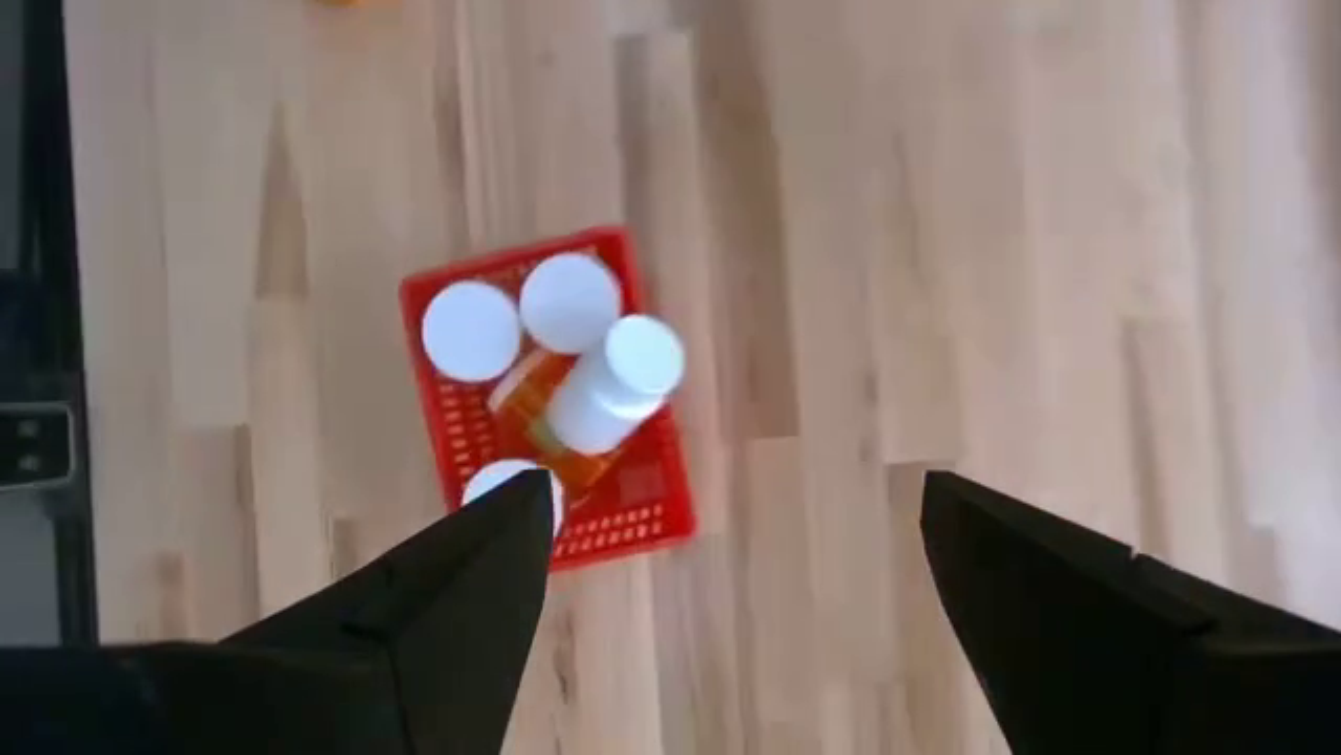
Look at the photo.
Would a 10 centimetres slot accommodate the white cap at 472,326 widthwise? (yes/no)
yes
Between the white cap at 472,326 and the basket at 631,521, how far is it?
12 centimetres
